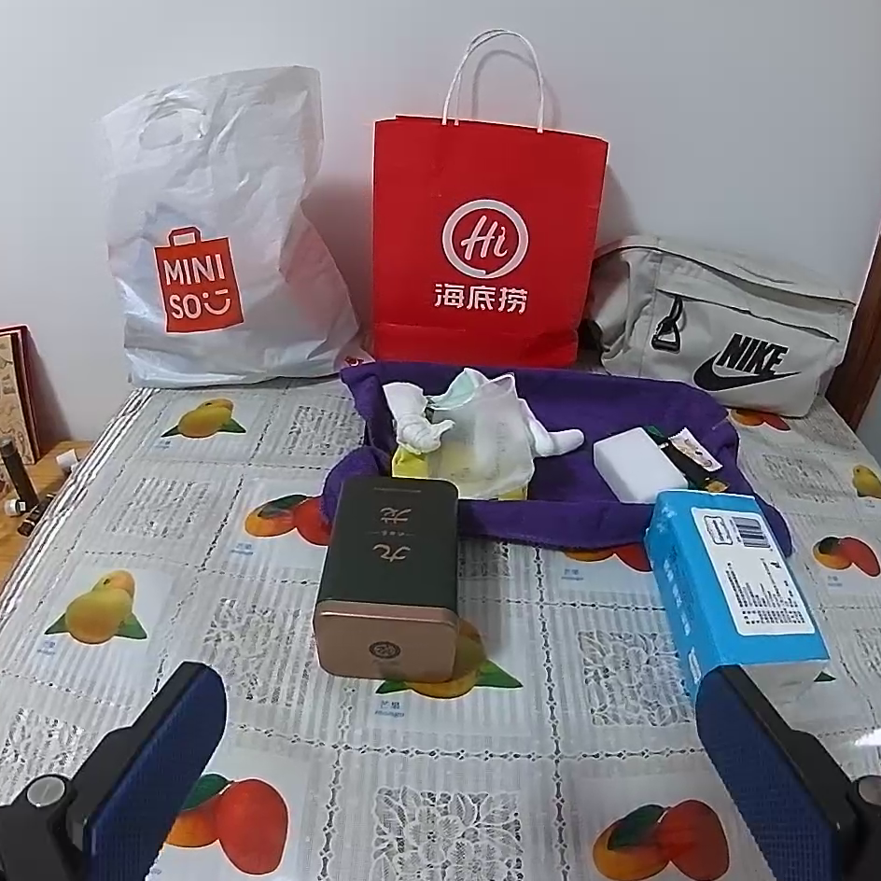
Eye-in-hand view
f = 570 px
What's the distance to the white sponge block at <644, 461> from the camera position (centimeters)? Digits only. 46.5
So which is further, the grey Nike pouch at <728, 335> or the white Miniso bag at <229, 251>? grey Nike pouch
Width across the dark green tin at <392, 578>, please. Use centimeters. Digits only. 7.8
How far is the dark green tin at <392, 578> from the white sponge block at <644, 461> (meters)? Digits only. 0.253
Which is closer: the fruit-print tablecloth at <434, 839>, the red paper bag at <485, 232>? fruit-print tablecloth
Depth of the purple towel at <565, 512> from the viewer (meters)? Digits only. 0.415
